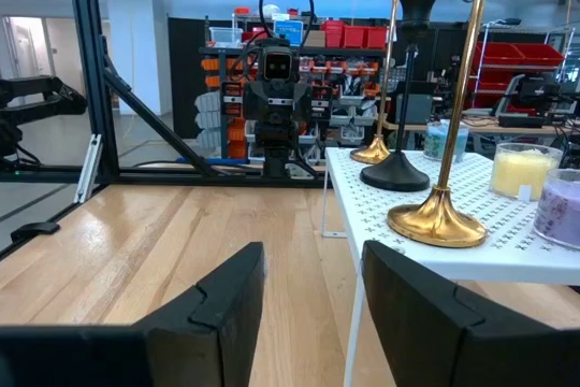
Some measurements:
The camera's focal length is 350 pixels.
(1) Test item: indicate whether the yellow candle near 524,161 is located left or right of the gripper.
(A) left
(B) right
Solution: B
(2) gripper pushed 4in where it points... still short of the yellow candle near 524,161?
(A) No
(B) Yes
Solution: B
(3) Sideways move to line up with the purple candle near 579,209, please.
(A) 7.1in left
(B) 7.1in right
Solution: B
(4) lateral offset of the gold candle stick holder near 429,221 from the gripper fingers?
(A) 3.6in right
(B) 3.6in left
Solution: A
(5) How far ahead along the tool axis is the purple candle near 579,209 from the TCP?
(A) 4.2in
(B) 1.9in
Solution: A
